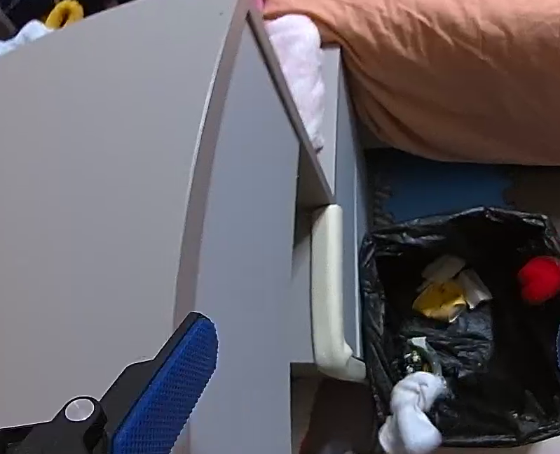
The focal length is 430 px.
camera range to the spot at pixel <247, 160> (mm)	259
nearest to cam (the spot at pixel <160, 124>|the spot at pixel <361, 438>)	spot at pixel <160, 124>
the spot at pixel <476, 43> range from camera (mm)	572
closer to viewer the spot at pixel <80, 334> vs the spot at pixel <352, 128>	spot at pixel <80, 334>
the spot at pixel <176, 159> distance from viewpoint (mm)	193
